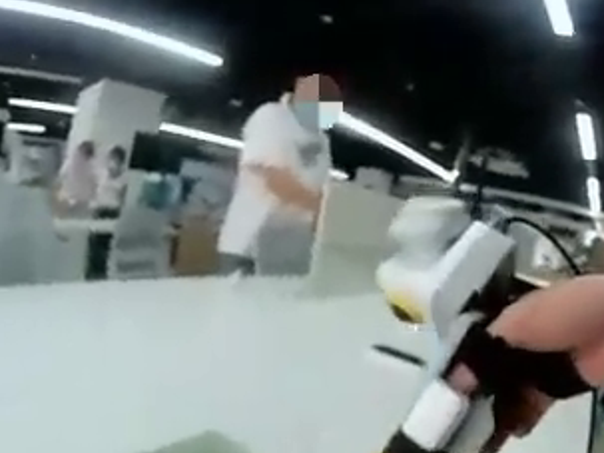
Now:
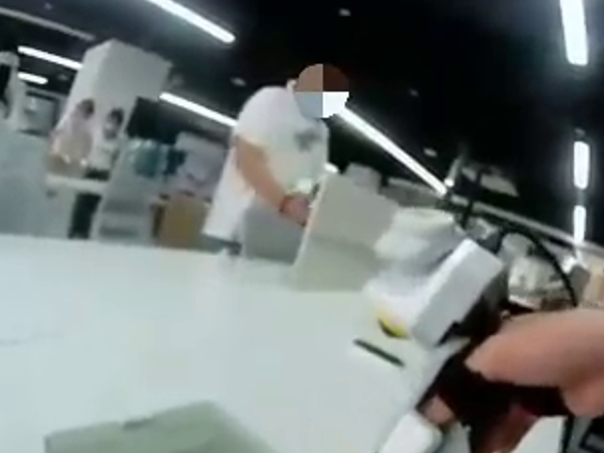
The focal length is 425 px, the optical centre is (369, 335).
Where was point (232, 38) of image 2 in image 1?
[222, 62]
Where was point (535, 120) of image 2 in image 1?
[534, 99]
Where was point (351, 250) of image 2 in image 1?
[364, 254]
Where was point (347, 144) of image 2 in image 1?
[353, 150]
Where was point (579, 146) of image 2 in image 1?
[581, 118]
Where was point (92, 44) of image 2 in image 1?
[84, 87]
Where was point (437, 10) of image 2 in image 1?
[418, 4]
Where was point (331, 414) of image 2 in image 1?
[348, 426]
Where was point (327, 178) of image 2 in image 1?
[333, 185]
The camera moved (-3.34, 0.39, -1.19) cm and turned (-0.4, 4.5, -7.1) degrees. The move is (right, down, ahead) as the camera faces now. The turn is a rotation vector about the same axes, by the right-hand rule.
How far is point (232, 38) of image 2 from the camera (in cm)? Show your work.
Same point in image 1: (222, 62)
Lens distortion: too large to triangulate
Depth ~ 342.8 cm
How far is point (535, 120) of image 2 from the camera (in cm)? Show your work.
Same point in image 1: (534, 99)
Lens distortion: too large to triangulate
Depth ~ 361.2 cm
